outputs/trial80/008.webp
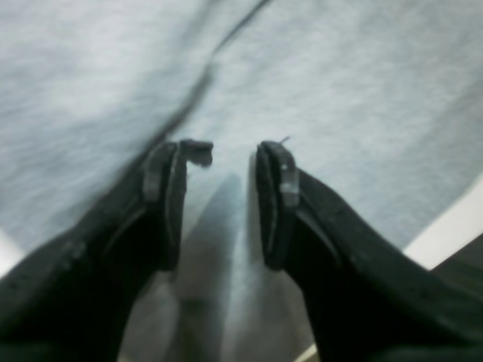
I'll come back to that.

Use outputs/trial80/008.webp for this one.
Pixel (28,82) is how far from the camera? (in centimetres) approximately 10.7 centimeters
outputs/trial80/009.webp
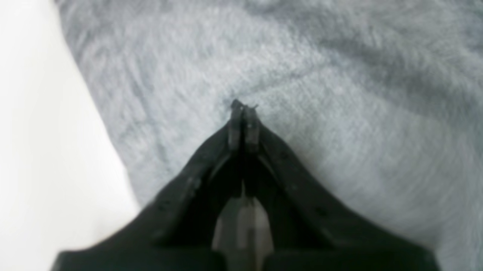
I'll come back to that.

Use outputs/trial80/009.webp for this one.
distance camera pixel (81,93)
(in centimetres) approximately 15.0 centimeters
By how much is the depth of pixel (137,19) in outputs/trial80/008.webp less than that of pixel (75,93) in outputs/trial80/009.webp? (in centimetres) 3.5 centimeters
